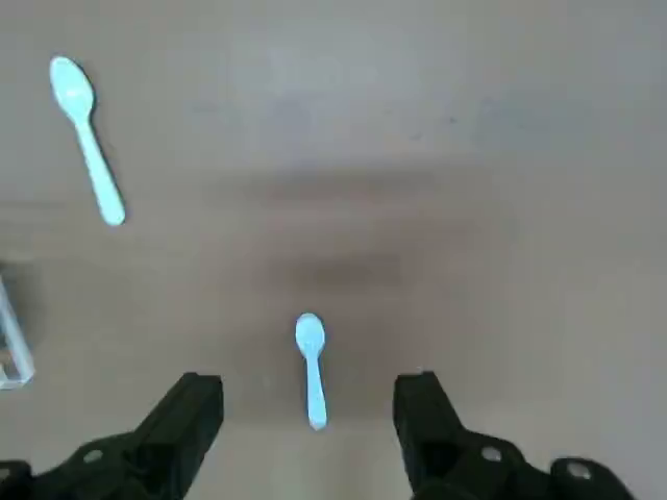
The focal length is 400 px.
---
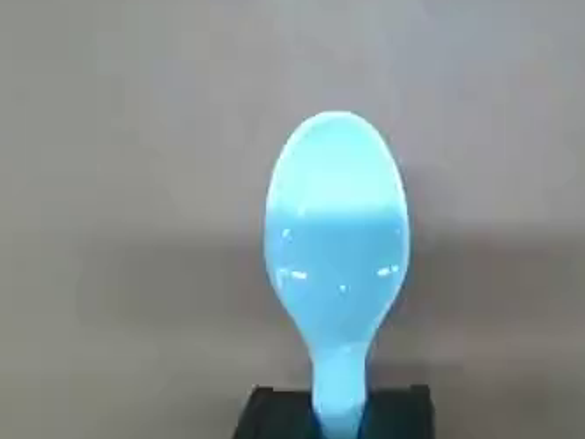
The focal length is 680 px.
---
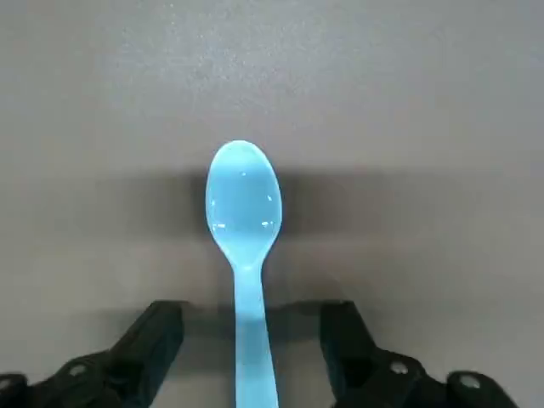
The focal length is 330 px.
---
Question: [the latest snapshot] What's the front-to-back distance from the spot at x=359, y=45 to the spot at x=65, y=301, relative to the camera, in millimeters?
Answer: 25 mm

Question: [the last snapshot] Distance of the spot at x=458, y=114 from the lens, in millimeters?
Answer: 133 mm

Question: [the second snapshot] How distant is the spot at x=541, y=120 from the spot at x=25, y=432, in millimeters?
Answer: 203 mm

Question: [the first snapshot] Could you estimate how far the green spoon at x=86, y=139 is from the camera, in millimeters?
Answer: 392 mm

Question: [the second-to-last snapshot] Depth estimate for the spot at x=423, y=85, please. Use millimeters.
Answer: 215 mm

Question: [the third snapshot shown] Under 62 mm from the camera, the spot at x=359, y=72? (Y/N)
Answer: N

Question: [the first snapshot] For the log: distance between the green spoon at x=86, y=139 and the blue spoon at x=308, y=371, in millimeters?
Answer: 339 mm

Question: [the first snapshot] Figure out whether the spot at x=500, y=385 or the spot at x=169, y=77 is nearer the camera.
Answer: The spot at x=169, y=77

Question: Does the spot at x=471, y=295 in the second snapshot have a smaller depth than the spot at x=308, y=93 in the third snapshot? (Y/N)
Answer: N

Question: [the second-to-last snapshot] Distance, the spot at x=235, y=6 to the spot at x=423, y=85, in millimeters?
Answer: 66 mm

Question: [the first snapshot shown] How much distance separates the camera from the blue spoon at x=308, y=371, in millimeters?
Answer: 477 mm

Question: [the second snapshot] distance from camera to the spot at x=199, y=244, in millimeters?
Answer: 231 mm

